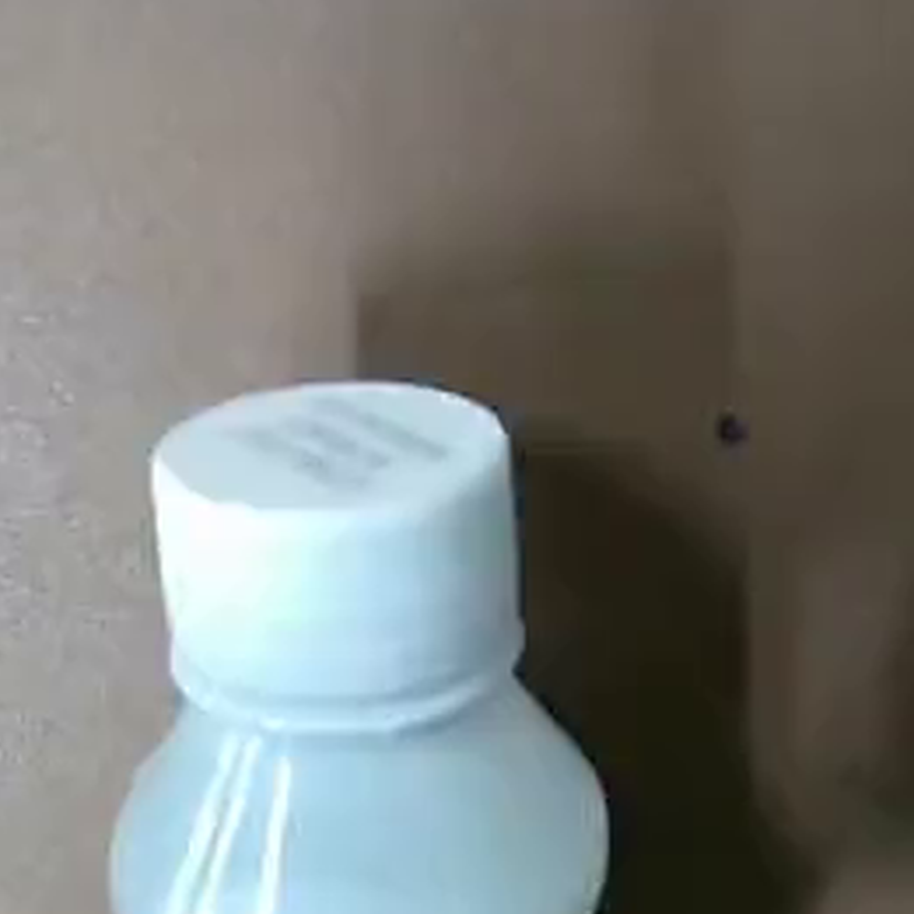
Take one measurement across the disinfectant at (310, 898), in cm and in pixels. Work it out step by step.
Physical size ≈ 4.1 cm
Endpoints: (113, 898), (597, 898)
Size in the image = 597 − 113 = 484 px
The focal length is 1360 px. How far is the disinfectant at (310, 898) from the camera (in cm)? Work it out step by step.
Depth = focal length × physical size ÷ size in the image = 1360 × 4.1 ÷ 484 = 11.5 cm
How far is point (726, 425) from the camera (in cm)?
12.9
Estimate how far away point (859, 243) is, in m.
0.120
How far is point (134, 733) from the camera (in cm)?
15.2
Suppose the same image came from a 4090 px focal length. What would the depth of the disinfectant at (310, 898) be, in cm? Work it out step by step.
Depth = focal length × physical size ÷ size in the image = 4090 × 4.1 ÷ 484 = 34.6 cm
